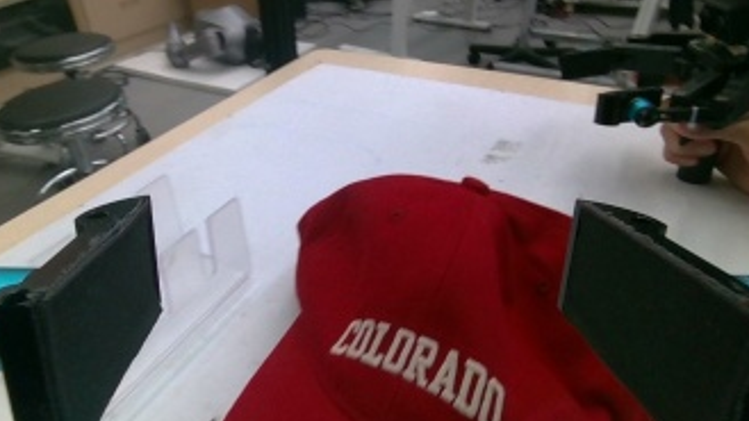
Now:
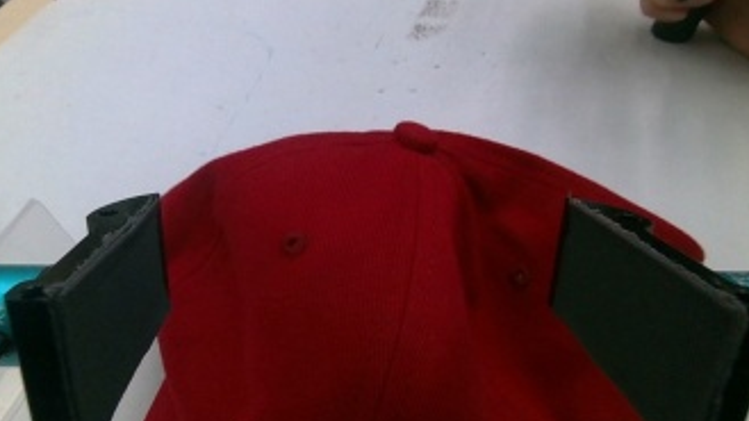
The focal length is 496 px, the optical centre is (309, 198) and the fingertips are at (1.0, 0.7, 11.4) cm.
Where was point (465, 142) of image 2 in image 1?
[510, 198]
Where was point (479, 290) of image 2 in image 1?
[513, 290]
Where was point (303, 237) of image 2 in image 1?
[403, 213]
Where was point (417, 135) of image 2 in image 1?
[475, 184]
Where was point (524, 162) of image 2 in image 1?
[550, 215]
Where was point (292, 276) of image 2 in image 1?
[393, 230]
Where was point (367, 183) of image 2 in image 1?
[441, 198]
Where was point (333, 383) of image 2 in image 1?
[413, 280]
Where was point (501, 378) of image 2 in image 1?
[525, 347]
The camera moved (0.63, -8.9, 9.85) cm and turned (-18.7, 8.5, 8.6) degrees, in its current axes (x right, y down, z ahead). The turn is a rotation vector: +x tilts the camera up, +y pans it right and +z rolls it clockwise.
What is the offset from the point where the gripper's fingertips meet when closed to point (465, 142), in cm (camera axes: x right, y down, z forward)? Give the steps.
Match in image 1: (510, 198)
Lens distortion: small
With the camera's turn undone = (510, 198) rotated by (18.7, -8.5, -8.6) degrees = (424, 9)
Parallax in y = 9 - 142 = -133 px
Pixels from centre = 9 - 198 = -189 px
Depth = (focal length × move down - pixels from centre × move ahead) / parallax = (496 × (-8.9) - (-189) × 9.85) / (-133) = (-4414.4 - (-1861.65)) / (-133) = -2552.75 / (-133) = 19.2 cm
Right of the camera = (x - centre x) × depth / focal length = (465 - 309) × 19.2 / 496 = 6.0 cm
Down from the camera = (y - centre y) × depth / focal length = (142 - 198) × 19.2 / 496 = -2.2 cm
From the fingertips = (right, down, depth) - fingertips = (6.0, -2.2, 19.2) - (1.0, 0.7, 11.4) = (5.0, -2.9, 7.8) cm
Between the fingers? no
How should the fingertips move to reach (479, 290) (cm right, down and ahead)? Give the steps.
Match in image 1: (513, 290)
Lens distortion: small
With the camera's turn undone = (513, 290) rotated by (18.7, -8.5, -8.6) degrees = (430, 102)
Parallax in y = 102 - 290 = -188 px
Pixels from centre = 102 - 198 = -96 px
Depth = (focal length × move down - pixels from centre × move ahead) / parallax = (496 × (-8.9) - (-96) × 9.85) / (-188) = (-4414.4 - (-945.6)) / (-188) = -3468.8 / (-188) = 18.5 cm
Right of the camera = (x - centre x) × depth / focal length = (479 - 309) × 18.5 / 496 = 6.3 cm
Down from the camera = (y - centre y) × depth / focal length = (290 - 198) × 18.5 / 496 = 3.4 cm
From the fingertips = (right, down, depth) - fingertips = (6.3, 3.4, 18.5) - (1.0, 0.7, 11.4) = (5.3, 2.7, 7.1) cm
Between the fingers? no
